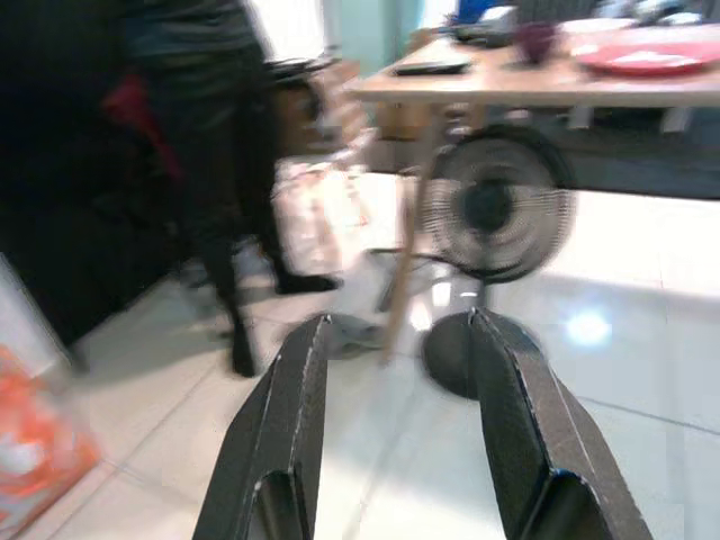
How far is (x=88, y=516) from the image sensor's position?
91.4cm

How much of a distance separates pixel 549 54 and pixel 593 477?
94.7cm

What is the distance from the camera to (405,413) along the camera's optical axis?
100.2cm

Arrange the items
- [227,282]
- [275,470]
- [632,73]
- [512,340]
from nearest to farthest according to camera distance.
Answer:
[275,470] → [512,340] → [632,73] → [227,282]

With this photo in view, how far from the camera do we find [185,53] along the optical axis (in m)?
0.89

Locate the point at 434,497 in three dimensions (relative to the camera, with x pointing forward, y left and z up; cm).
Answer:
(85.0, -13.8, -43.8)

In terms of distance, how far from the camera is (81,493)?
0.95 metres

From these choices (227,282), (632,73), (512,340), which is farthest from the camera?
(227,282)

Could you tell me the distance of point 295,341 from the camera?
0.09 metres

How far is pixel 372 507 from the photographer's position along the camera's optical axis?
85.2 cm

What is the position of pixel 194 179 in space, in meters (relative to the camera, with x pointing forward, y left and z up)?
(1.002, 0.370, 0.190)

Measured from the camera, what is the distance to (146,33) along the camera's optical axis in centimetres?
86.5

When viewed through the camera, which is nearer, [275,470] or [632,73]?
[275,470]

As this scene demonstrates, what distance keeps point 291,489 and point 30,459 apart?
1112mm

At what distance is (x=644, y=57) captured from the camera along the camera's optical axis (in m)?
0.79

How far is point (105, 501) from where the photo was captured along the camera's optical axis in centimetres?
92.9

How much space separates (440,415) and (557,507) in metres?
0.97

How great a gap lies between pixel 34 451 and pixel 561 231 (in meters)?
1.14

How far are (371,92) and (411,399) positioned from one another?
2.159 ft

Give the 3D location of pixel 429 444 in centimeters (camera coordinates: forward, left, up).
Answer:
(93.4, -13.9, -37.0)

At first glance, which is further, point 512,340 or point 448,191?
point 448,191

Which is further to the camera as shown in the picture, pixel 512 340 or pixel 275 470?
pixel 512 340

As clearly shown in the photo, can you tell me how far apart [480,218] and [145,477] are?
87.9 cm
